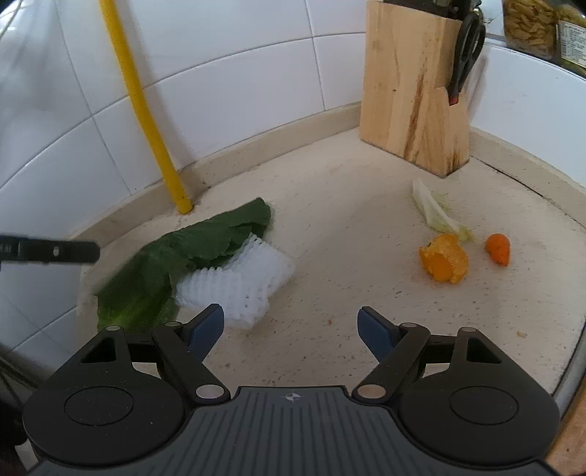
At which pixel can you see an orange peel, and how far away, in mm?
(445, 258), 191 mm

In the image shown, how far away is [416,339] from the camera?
0.271 feet

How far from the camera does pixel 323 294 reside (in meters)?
0.213

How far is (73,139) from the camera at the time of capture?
0.237 meters

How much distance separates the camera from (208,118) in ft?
1.061

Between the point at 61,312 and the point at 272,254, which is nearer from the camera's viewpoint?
the point at 272,254

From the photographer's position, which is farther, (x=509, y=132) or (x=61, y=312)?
(x=61, y=312)

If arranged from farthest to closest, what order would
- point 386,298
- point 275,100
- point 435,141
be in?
point 275,100, point 435,141, point 386,298

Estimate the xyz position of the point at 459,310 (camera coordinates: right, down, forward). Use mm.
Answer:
(123, 44, 176)

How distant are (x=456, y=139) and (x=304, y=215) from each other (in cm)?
21.0

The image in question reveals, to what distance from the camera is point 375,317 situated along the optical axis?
0.114m

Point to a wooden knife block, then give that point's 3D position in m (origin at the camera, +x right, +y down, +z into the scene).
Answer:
(414, 88), at (0.134, -0.184, 0.249)

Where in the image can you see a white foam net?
(249, 282)

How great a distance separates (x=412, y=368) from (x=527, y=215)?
0.283 m

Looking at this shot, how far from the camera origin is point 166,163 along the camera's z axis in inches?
11.82

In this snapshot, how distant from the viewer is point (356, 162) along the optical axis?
1.127 feet

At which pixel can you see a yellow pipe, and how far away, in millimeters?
(143, 106), 255 millimeters

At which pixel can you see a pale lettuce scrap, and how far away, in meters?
[436,212], 0.235 meters

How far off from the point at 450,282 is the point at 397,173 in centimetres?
16.8

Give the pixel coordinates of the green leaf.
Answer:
(183, 253)

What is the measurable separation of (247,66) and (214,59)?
0.156 feet

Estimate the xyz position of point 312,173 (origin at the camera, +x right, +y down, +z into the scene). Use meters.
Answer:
(0.022, -0.101, 0.343)

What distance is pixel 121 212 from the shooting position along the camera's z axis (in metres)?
0.318
